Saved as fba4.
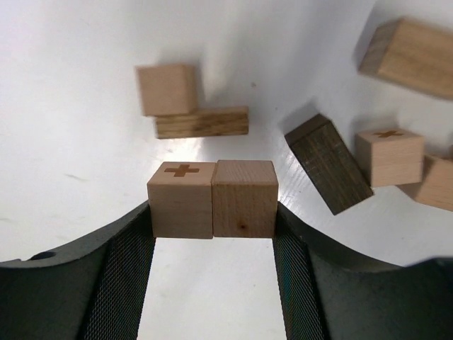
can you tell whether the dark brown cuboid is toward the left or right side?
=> right
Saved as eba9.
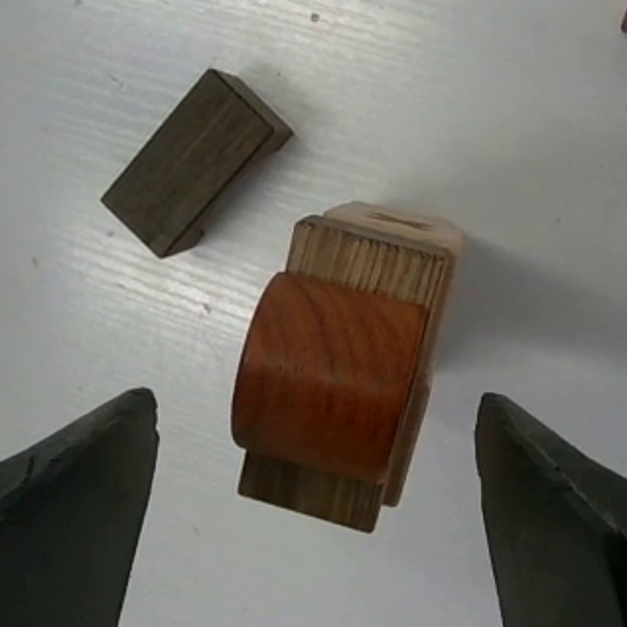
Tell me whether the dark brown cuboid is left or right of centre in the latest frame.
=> left
